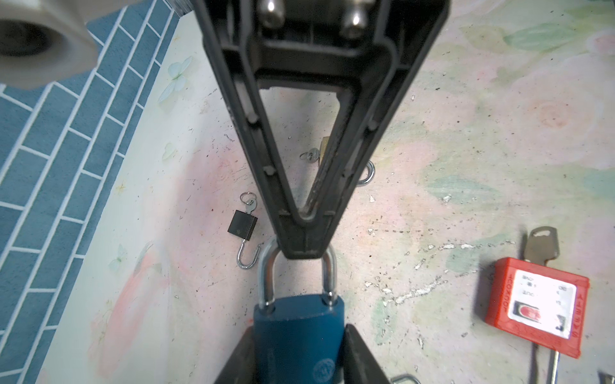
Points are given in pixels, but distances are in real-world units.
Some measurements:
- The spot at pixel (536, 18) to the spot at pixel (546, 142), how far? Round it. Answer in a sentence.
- I'd say 5 in.
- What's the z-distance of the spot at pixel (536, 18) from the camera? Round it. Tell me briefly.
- 8 in.
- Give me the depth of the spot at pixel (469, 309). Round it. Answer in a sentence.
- It's 6 in away.
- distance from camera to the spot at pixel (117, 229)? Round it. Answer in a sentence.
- That's 16 in.
